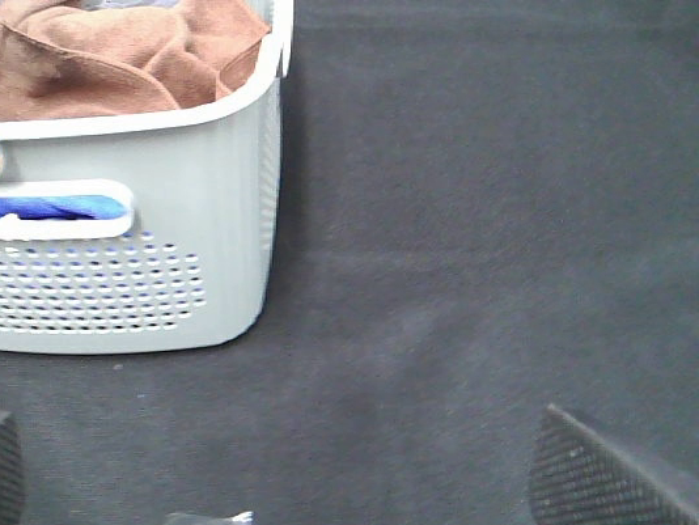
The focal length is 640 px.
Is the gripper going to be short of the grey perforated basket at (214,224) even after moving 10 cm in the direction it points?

yes

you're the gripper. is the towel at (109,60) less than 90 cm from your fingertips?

yes

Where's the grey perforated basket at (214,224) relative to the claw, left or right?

From what I can see, left.

